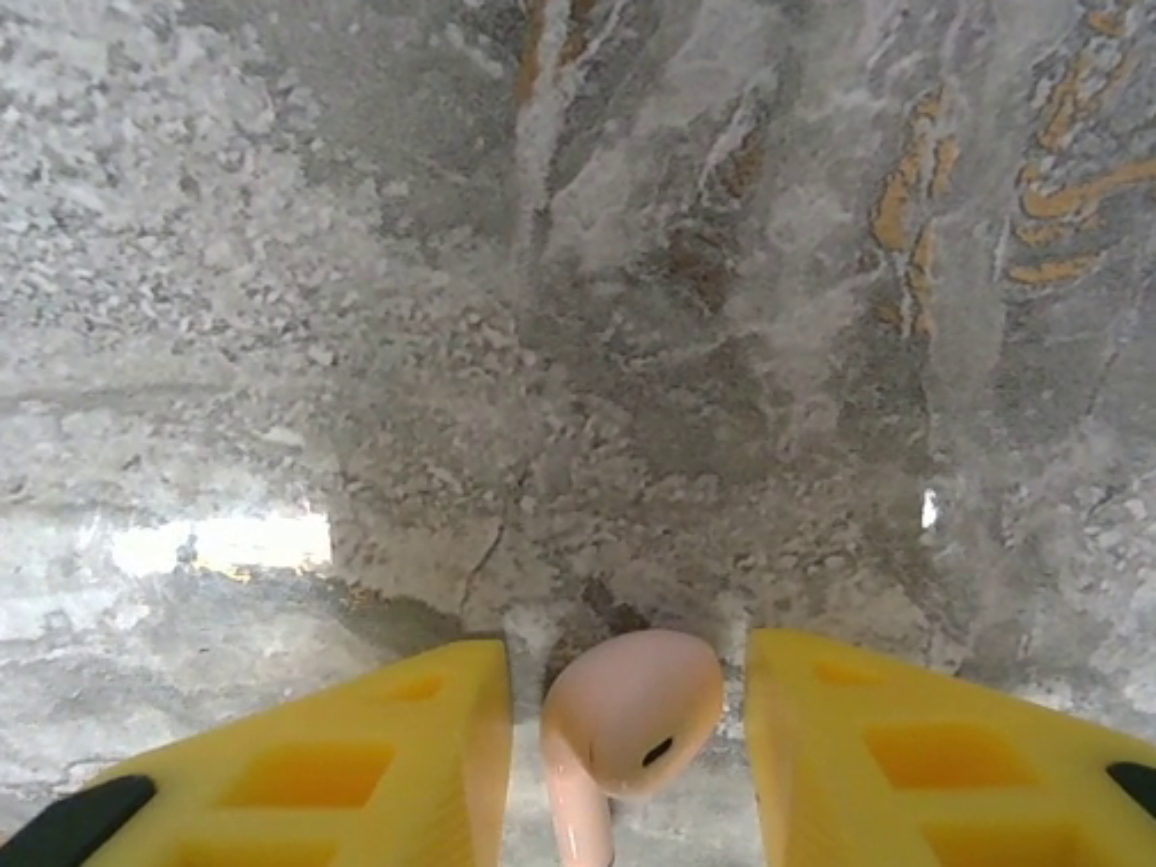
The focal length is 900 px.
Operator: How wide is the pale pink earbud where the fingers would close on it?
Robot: 15 mm
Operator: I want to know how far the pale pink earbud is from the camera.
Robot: 86 mm
